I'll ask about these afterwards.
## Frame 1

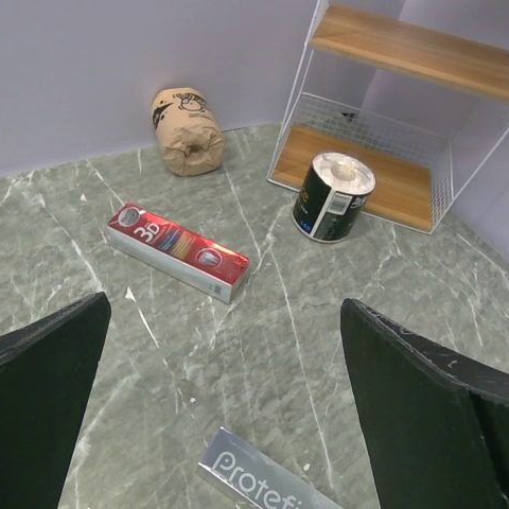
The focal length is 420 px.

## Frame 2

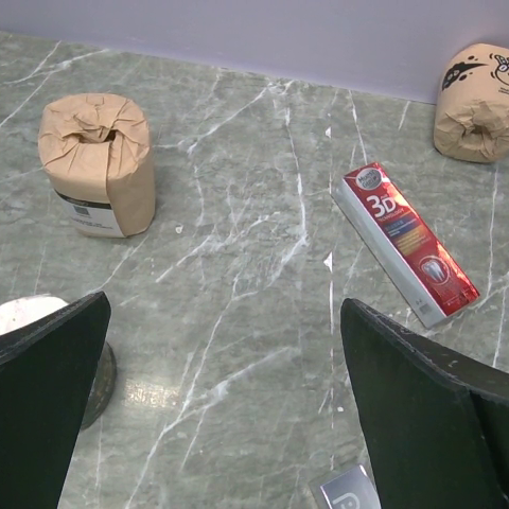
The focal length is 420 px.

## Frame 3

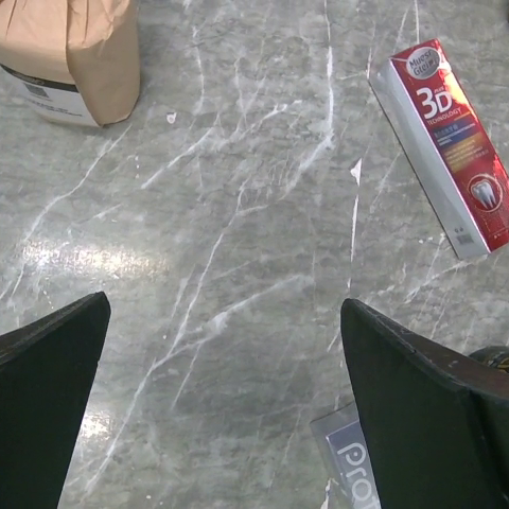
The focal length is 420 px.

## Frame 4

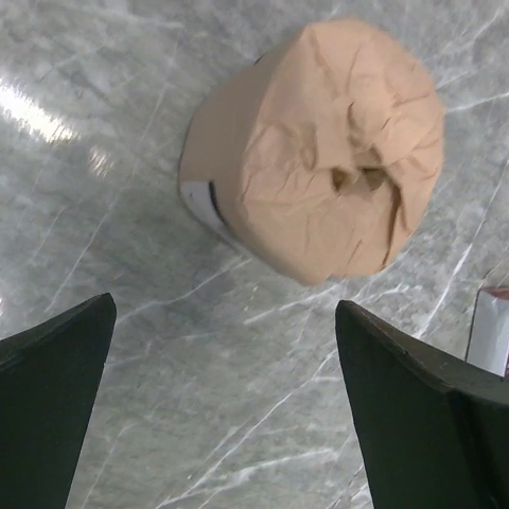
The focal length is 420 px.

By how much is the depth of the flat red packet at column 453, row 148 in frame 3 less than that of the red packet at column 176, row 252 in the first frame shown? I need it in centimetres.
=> 18.4
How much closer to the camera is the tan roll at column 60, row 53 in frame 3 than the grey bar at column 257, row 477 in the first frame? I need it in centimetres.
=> 15.1
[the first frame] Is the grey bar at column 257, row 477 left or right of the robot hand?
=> right
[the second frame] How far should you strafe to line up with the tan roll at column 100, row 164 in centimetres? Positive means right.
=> -11.8
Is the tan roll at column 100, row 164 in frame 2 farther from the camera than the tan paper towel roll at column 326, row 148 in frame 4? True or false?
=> True.
